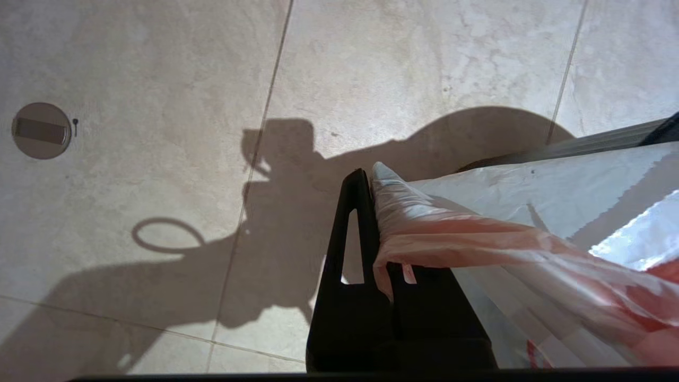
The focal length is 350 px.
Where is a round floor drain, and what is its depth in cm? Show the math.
Position in the image: (41, 126)
Edges: (41, 103), (41, 158)
Size in the image = 158 − 103 = 55 px
Actual size ≈ 5.8 cm
Distance from the camera = focal length × actual size ÷ size in the image = 350 × 5.8 ÷ 55 = 36.9 cm
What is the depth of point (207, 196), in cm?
36.9
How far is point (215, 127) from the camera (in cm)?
36.5
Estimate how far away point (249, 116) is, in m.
0.36
